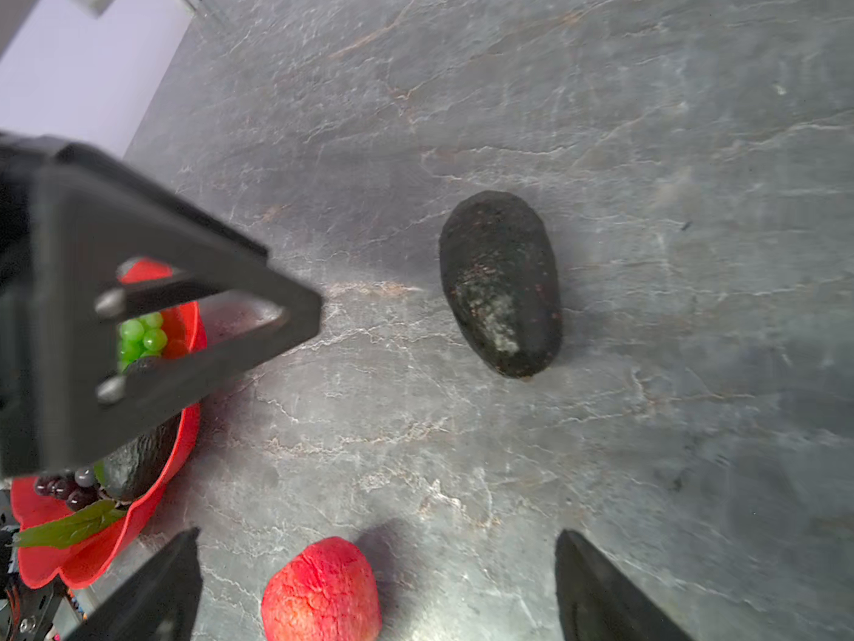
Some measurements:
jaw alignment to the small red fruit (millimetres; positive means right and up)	-22, -103
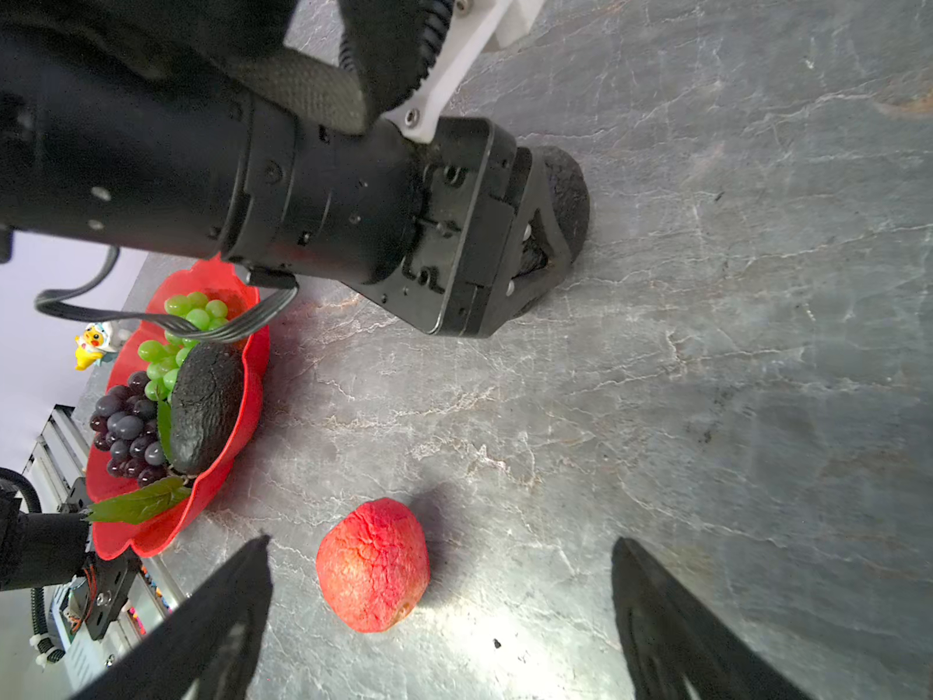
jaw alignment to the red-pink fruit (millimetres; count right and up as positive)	-29, -85
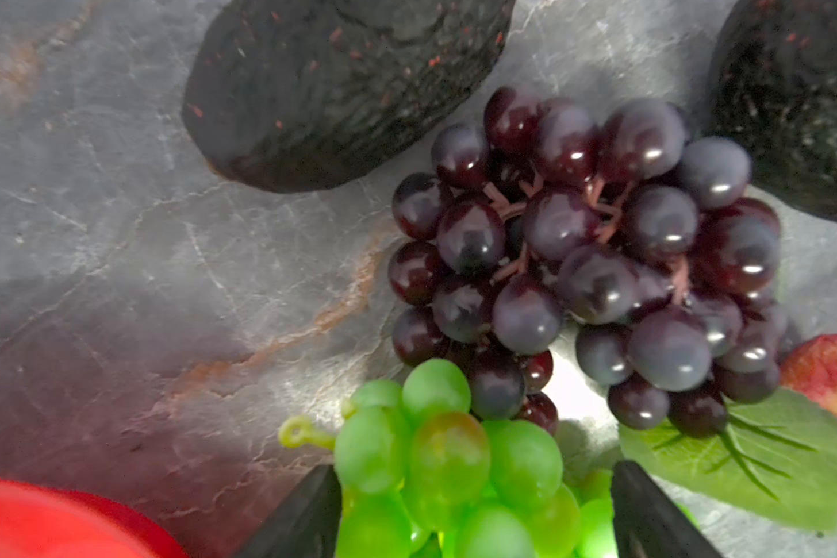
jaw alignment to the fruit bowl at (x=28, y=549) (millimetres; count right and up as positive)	-143, -48
